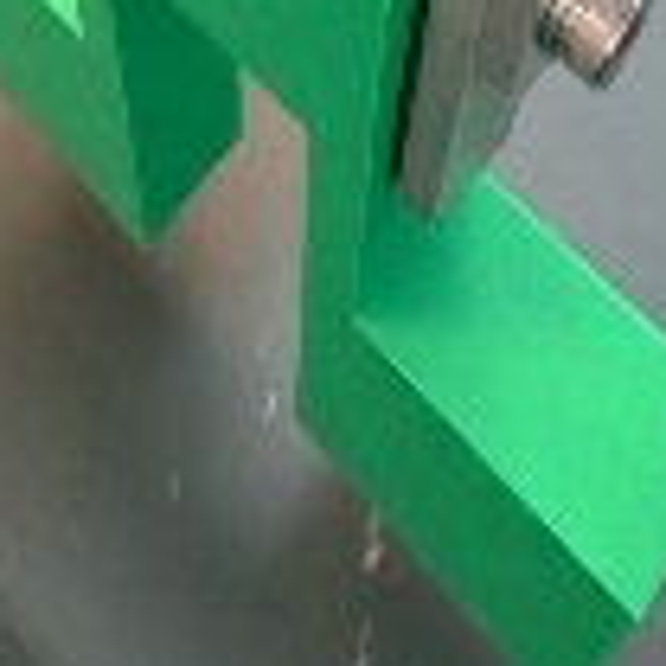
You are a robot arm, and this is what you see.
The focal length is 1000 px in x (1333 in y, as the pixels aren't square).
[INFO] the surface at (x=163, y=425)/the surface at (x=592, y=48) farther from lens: the surface at (x=163, y=425)
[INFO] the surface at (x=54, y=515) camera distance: 0.22 m
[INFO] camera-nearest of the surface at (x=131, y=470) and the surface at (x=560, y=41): the surface at (x=560, y=41)
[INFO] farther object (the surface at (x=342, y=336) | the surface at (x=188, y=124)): the surface at (x=188, y=124)
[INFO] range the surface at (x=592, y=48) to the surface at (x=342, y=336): 0.06 m
